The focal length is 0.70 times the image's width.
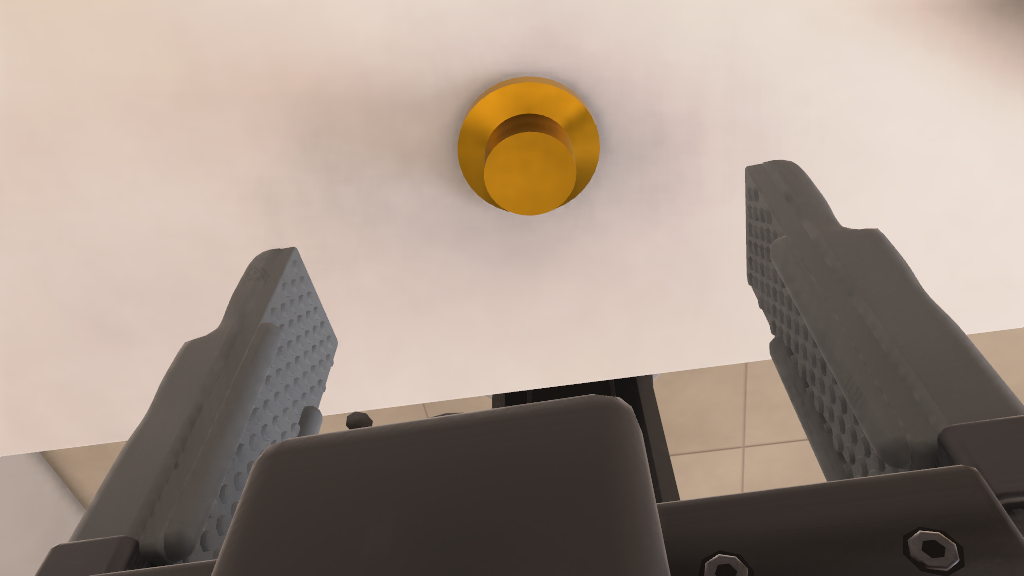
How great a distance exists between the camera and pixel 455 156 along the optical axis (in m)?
0.187

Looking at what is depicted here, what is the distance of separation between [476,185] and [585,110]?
0.111 feet

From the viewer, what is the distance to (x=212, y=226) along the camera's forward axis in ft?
0.653

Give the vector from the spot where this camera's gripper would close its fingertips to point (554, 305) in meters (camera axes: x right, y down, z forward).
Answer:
(0.010, 0.011, 0.058)

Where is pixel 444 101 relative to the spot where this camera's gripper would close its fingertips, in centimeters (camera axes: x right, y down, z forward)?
(-2.0, -4.0, 2.1)

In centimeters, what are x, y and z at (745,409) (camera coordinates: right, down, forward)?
(49.1, 25.5, 151.7)

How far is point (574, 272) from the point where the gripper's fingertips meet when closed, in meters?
0.053

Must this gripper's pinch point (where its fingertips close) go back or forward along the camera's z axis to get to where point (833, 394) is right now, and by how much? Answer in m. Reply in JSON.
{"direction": "back", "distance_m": 0.048}

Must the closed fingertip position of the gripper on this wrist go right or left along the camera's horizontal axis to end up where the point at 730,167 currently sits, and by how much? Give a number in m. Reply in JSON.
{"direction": "right", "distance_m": 0.055}

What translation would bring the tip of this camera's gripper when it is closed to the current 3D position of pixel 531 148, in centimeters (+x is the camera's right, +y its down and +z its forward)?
(0.2, -2.7, 1.0)

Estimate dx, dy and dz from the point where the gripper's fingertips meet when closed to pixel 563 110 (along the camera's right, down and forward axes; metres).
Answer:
(0.010, -0.037, 0.017)

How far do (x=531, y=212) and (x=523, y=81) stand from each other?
31 mm

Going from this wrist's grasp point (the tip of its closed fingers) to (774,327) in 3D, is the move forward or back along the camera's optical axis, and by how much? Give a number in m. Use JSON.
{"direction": "back", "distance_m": 0.018}

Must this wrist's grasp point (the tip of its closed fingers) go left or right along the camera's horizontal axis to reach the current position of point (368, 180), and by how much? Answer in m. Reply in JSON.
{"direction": "left", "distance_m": 0.041}

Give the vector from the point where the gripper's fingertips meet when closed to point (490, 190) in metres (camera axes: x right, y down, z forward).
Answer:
(-0.008, -0.018, 0.016)

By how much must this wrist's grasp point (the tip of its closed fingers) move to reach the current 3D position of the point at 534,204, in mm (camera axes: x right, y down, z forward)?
(3, -15, 18)

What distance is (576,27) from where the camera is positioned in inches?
6.64

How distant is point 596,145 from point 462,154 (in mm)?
34

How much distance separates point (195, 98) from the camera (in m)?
0.178

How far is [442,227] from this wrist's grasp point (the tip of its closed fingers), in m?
0.048
